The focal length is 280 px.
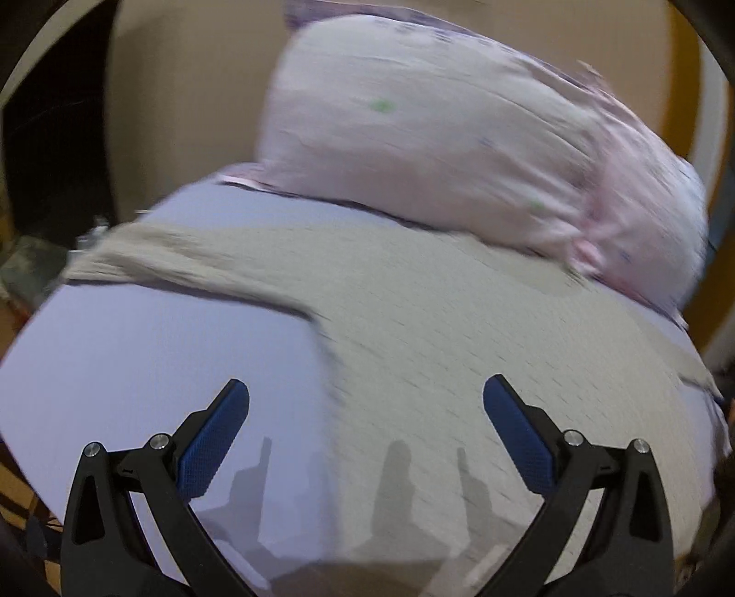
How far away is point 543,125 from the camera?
0.879ft

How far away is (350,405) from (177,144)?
0.694 metres

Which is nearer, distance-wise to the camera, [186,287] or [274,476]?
[274,476]

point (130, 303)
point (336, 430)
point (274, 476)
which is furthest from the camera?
point (130, 303)

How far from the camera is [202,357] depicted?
16.0 centimetres

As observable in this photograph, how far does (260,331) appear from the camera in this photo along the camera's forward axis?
18.7cm

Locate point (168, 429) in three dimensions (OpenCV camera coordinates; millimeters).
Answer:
(-111, 73, 119)

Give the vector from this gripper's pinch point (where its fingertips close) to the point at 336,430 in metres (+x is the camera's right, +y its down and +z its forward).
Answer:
(-0.016, 0.037, 0.014)

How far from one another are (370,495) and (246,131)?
2.054ft

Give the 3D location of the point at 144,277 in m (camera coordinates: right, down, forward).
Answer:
(-0.200, -0.021, 0.200)

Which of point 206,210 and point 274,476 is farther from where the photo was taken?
point 206,210

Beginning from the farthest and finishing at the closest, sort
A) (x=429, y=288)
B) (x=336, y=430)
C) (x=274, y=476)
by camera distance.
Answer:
(x=429, y=288), (x=336, y=430), (x=274, y=476)

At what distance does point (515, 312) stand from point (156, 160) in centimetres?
80.9

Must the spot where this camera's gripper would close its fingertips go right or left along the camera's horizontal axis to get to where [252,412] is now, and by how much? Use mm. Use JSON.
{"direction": "left", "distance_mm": 63}

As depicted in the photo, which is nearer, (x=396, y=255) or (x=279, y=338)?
(x=279, y=338)

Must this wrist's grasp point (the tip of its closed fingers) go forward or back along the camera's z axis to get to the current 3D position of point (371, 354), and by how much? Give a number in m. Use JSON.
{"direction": "forward", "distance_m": 0.059}

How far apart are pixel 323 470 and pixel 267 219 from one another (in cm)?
27.0

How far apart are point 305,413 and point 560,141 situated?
43.4 cm

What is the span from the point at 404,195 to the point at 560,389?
269mm

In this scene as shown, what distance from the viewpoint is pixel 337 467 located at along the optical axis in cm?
12.8

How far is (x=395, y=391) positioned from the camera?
0.170 meters

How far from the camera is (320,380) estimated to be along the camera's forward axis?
0.168m

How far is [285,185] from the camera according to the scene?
0.343 meters

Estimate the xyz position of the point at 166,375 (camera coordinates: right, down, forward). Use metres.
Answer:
(-0.126, 0.048, 0.144)

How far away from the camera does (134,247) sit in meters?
0.220

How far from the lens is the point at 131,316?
0.550 feet

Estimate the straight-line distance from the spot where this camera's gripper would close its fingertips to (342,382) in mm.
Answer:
44
